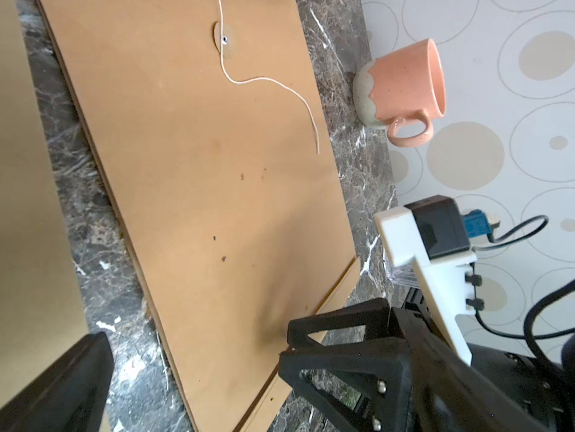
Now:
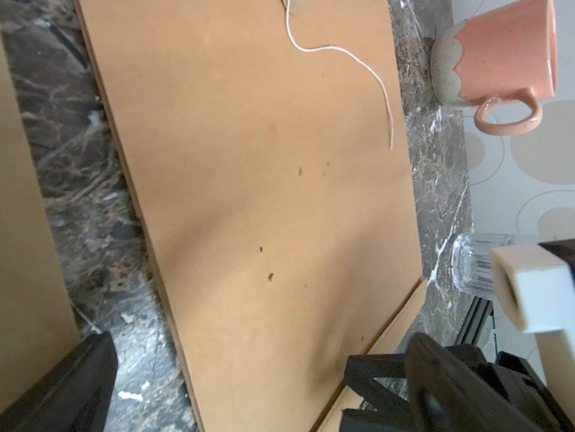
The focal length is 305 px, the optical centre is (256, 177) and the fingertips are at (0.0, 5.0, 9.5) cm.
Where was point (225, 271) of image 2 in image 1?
[186, 255]
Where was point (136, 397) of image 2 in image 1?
[110, 328]
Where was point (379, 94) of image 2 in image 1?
[304, 110]
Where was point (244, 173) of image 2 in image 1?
[196, 176]
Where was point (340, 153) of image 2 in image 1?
[275, 160]
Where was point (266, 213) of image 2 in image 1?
[216, 208]
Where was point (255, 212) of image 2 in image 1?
[207, 210]
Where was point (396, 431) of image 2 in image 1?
[317, 357]
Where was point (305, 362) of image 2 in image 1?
[254, 323]
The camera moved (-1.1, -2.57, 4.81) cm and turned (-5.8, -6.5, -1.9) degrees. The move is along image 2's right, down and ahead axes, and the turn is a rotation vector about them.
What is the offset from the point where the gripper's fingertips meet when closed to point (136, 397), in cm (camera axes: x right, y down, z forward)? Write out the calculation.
In image 1: (110, 328)
Lens distortion: small
Without the rotation = (110, 328) rotated by (5.8, 6.5, 1.9) degrees = (152, 282)
Parallax in y = 282 - 397 = -115 px
Pixels from centre = 282 - 177 = 105 px
Depth = (focal length · move down - pixels from centre · move ahead) / parallax = (305 · (-2.57) - 105 · 4.81) / (-115) = (-783.85 - 505.05) / (-115) = -1288.9 / (-115) = 11.2 cm
Right of the camera ≈ -4.4 cm
Down from the camera ≈ 7.6 cm
From the fingertips = (right, down, depth) - fingertips = (-4.4, 7.6, 11.2) - (0.0, 5.0, 9.5) = (-4.4, 2.6, 1.7) cm
Between the fingers? no
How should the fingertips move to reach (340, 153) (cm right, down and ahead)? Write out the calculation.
In image 1: (275, 160)
Lens distortion: small
Without the rotation = (275, 160) rotated by (5.8, 6.5, 1.9) degrees = (312, 130)
Parallax in x = 312 - 340 = -28 px
Pixels from centre = 312 - 256 = 56 px
Depth = (focal length · move right - pixels from centre · move ahead) / parallax = (305 · (-1.1) - 56 · 4.81) / (-28) = (-335.5 - 269.36) / (-28) = -604.86 / (-28) = 21.6 cm
Right of the camera = (x - centre x) · depth / focal length = (340 - 256) · 21.6 / 305 = 5.9 cm
Down from the camera = (y - centre y) · depth / focal length = (153 - 177) · 21.6 / 305 = -1.7 cm
From the fingertips = (right, down, depth) - fingertips = (5.9, -1.7, 21.6) - (0.0, 5.0, 9.5) = (5.9, -6.7, 12.1) cm
Between the fingers? no
